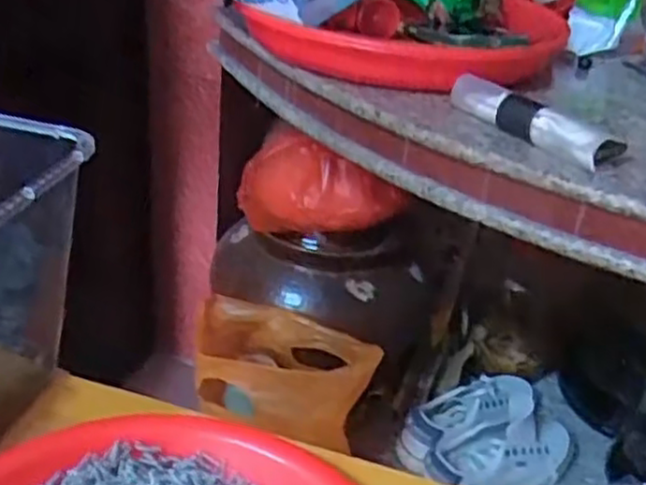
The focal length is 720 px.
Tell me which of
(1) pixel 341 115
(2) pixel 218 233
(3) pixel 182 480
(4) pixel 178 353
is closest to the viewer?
(3) pixel 182 480

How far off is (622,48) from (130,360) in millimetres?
858

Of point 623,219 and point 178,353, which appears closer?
point 623,219

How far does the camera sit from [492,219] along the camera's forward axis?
596mm

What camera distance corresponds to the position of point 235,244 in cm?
97.7

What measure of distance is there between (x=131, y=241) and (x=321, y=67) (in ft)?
1.780

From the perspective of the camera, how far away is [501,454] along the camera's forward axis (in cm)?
95.0

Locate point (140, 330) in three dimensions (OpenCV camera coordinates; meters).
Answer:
(-0.295, 0.143, 1.168)

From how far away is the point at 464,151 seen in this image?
23.04 inches

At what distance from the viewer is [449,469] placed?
883 millimetres

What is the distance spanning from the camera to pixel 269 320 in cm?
86.1

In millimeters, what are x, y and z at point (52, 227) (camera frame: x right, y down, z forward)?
(-157, -8, 417)

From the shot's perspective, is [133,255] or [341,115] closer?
[341,115]

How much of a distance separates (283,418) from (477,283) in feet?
1.247

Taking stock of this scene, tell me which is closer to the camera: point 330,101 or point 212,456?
point 212,456

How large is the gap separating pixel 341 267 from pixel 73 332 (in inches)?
19.22

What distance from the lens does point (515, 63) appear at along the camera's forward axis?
67.1 centimetres

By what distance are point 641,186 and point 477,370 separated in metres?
0.616

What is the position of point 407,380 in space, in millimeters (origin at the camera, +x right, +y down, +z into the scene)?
(128, 209, 1098)

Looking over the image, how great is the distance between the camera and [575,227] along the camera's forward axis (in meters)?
0.555

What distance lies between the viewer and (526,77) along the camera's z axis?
0.697 meters

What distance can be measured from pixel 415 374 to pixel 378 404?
10.8 cm

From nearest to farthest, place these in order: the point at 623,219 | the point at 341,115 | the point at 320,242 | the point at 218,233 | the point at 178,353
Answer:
the point at 623,219 < the point at 341,115 < the point at 320,242 < the point at 218,233 < the point at 178,353
